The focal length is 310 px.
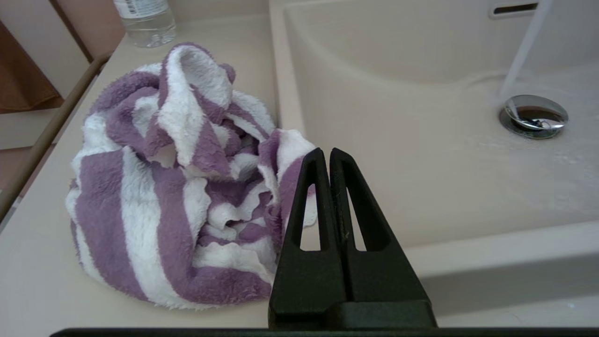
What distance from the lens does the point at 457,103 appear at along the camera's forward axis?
0.377m

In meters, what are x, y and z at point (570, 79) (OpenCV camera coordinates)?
(0.346, -0.120, 0.385)

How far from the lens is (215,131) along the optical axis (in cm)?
18.0

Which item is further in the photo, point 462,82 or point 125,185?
point 462,82

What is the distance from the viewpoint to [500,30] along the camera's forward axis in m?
0.375

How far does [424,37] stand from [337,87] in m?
0.125

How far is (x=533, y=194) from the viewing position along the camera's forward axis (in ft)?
0.923

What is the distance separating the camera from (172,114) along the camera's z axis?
155 mm

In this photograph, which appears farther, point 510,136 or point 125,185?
point 510,136

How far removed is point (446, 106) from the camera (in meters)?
0.374

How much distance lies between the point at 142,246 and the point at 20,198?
0.197 m

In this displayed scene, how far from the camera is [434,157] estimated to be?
1.049ft

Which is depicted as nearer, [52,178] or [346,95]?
[52,178]

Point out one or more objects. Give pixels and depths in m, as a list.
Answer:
- sink basin (421, 154): 0.322 m
- purple-and-white striped towel (178, 178): 0.203 m
- round drain plug (533, 114): 0.343 m
- counter (38, 281): 0.197 m

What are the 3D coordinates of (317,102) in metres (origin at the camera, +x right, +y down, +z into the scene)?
(0.021, -0.084, 0.366)

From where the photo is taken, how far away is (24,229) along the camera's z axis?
0.224 meters

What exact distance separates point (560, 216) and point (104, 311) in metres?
0.358

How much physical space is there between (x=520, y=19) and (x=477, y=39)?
51 millimetres
